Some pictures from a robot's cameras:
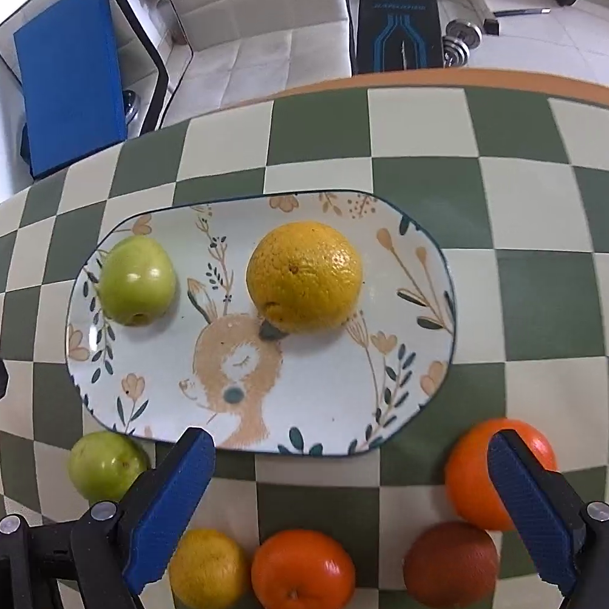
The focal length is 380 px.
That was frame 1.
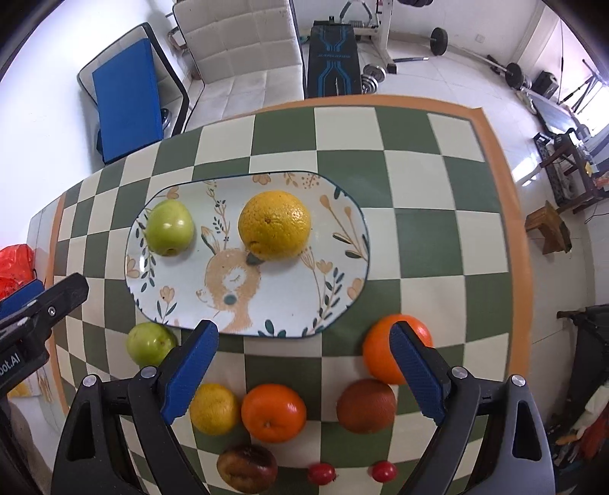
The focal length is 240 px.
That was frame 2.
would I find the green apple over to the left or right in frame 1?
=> left
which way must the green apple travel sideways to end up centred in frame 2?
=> right
